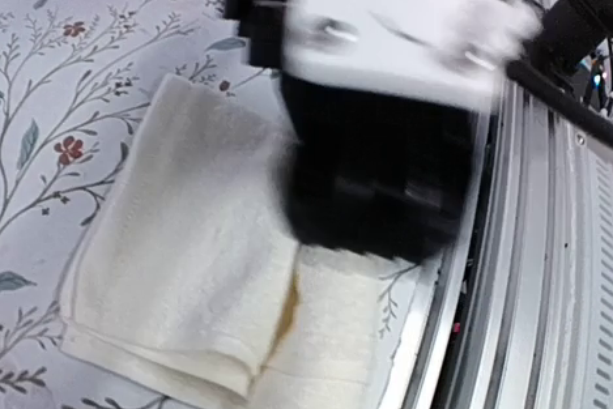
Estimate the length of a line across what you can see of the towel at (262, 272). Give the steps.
Real span ≈ 13.6 cm
Edges: (103, 207), (375, 319)
Span in the image = √((375 − 103)² + (319 − 207)²) = 294 px
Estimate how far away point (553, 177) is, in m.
0.305
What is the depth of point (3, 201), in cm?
17.1
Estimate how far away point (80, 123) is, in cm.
20.1
